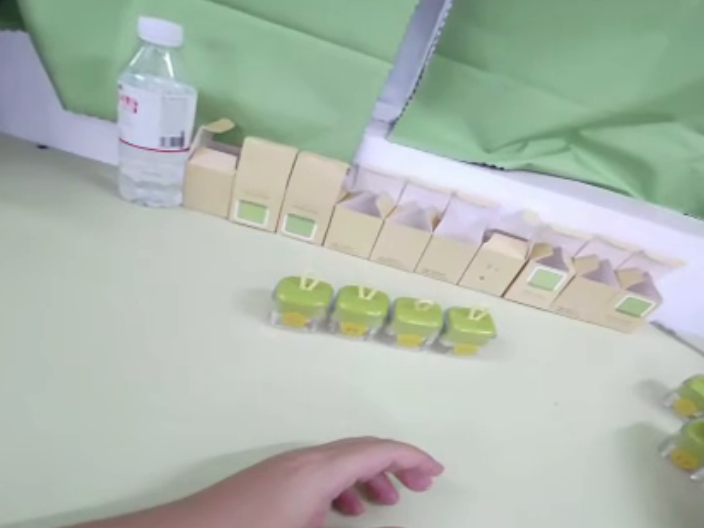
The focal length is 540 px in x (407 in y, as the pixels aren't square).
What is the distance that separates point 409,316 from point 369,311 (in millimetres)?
34

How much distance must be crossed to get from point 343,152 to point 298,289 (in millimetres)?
214

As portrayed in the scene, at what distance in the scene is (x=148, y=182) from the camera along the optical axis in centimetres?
58.0

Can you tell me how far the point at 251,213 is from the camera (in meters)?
0.586

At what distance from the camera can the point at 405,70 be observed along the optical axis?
0.573 metres

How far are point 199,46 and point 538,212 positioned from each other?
0.390m

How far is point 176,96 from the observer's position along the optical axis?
52.3 centimetres

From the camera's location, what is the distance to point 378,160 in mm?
559

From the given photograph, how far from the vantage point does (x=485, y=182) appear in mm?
543

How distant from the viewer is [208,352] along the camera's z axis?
41.6 centimetres

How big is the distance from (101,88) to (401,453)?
1.695ft

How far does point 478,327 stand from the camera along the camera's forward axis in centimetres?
44.9

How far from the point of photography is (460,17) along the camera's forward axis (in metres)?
0.543

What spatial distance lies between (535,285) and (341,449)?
361 mm

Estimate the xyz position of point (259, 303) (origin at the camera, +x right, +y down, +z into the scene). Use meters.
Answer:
(-0.074, 0.046, 0.469)

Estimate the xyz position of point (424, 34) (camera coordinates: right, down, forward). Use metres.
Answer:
(0.076, -0.298, 0.548)

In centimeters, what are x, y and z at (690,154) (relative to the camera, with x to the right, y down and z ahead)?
(39.0, -16.7, 57.9)
